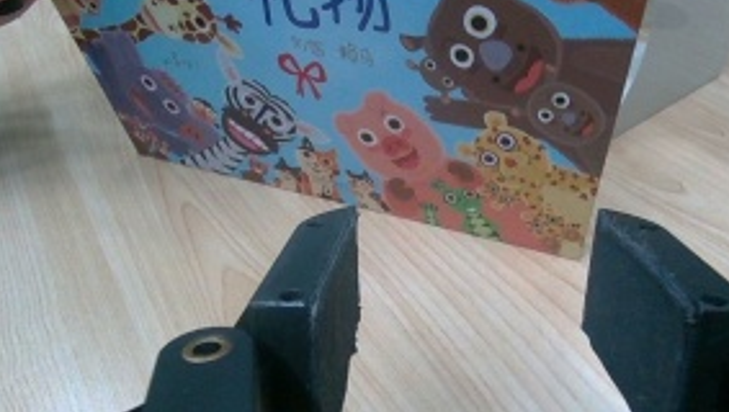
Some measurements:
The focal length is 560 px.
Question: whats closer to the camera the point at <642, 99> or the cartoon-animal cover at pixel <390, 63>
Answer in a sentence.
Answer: Between the point at <642, 99> and the cartoon-animal cover at pixel <390, 63>, the one more in the foreground is the cartoon-animal cover at pixel <390, 63>.

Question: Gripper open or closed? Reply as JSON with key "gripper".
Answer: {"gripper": "open"}

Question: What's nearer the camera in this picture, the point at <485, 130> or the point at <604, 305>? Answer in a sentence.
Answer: Of the point at <485, 130> and the point at <604, 305>, the camera is closer to the point at <604, 305>.

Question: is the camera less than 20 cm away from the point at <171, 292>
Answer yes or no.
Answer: no

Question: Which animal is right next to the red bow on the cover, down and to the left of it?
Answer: The zebra is down and to the left of the red bow.

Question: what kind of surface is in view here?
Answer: It's a light wood-grain surface.

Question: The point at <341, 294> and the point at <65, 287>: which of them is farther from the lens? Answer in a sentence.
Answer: Of the point at <341, 294> and the point at <65, 287>, the camera is farther from the point at <65, 287>.

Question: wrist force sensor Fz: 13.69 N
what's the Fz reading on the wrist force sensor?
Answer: The wrist force sensor reads 13.69 N on Fz.

